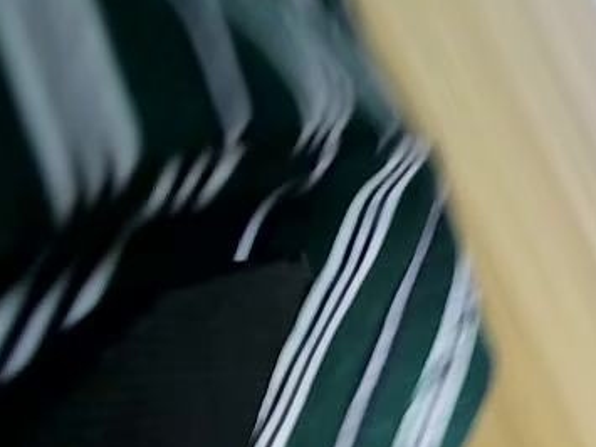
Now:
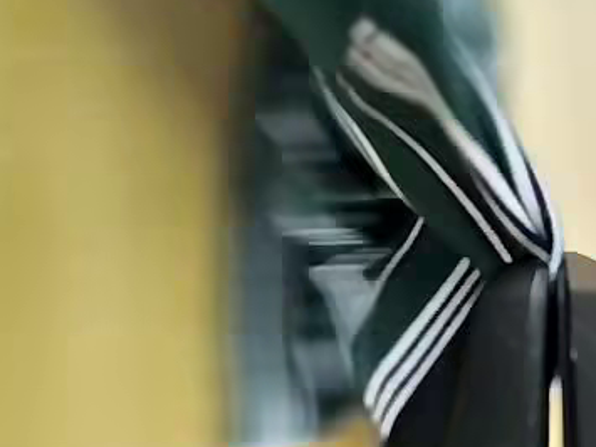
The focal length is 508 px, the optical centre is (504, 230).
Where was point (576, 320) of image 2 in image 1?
on the gripper
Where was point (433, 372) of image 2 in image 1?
on the gripper
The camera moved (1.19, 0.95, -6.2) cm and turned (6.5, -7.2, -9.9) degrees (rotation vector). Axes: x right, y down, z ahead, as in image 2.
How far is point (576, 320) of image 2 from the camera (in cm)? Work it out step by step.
Same point in image 1: it moves with the camera, so can't triangulate
Depth ≈ 7.0 cm
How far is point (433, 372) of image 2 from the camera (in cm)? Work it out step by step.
Same point in image 1: it moves with the camera, so can't triangulate
Depth ≈ 6.6 cm
